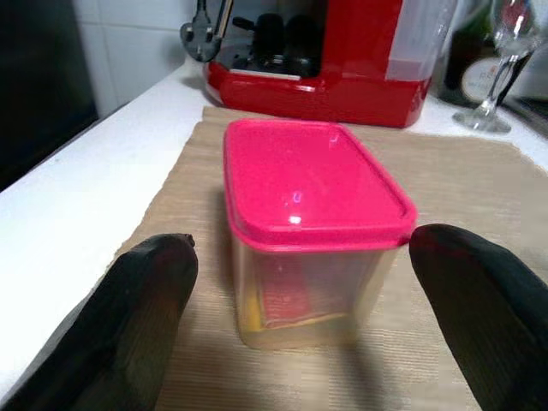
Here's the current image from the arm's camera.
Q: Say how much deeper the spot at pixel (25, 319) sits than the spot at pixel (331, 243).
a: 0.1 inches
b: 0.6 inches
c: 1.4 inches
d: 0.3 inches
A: c
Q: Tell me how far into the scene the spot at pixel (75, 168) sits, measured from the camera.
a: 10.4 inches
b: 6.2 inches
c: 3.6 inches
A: a
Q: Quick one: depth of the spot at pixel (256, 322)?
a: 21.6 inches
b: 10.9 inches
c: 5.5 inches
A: c
